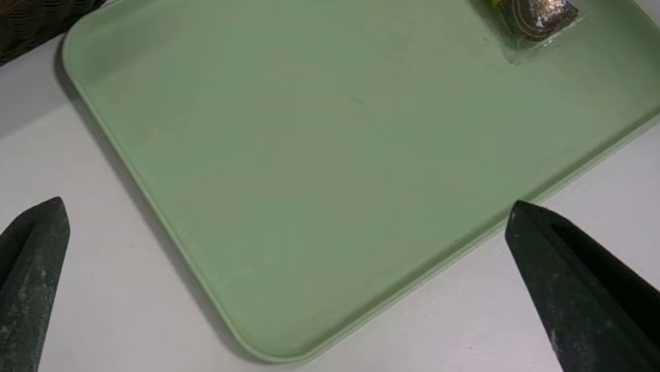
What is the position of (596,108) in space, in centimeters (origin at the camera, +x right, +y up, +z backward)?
(18.4, 5.3, -45.0)

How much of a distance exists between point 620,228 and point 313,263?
20.9 cm

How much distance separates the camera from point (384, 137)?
410 mm

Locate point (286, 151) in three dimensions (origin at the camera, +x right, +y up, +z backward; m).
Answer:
(-0.030, 0.022, -0.393)

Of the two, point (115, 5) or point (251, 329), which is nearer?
point (251, 329)

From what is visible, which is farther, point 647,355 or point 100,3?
point 100,3

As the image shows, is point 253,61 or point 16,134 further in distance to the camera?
point 253,61

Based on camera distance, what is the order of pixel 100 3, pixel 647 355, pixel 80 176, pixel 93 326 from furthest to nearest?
1. pixel 100 3
2. pixel 80 176
3. pixel 93 326
4. pixel 647 355

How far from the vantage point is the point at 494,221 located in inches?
15.89

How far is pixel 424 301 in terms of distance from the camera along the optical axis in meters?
0.38

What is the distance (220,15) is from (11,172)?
17.9 cm

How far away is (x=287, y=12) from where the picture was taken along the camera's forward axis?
0.43 metres

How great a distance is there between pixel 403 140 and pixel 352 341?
13.9 cm

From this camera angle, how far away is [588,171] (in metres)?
0.43

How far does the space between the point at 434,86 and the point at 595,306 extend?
345mm

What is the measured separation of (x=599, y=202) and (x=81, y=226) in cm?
34.3

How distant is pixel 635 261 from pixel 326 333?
0.21 m

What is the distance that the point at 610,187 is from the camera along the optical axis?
16.98 inches

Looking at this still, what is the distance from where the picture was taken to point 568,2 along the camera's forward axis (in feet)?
1.45

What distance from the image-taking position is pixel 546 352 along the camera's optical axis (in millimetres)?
381

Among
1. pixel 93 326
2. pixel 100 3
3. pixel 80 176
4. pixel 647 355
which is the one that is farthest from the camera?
pixel 100 3

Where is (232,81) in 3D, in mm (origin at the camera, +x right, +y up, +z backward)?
(-67, 71, -404)

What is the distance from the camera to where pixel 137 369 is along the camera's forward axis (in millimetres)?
328
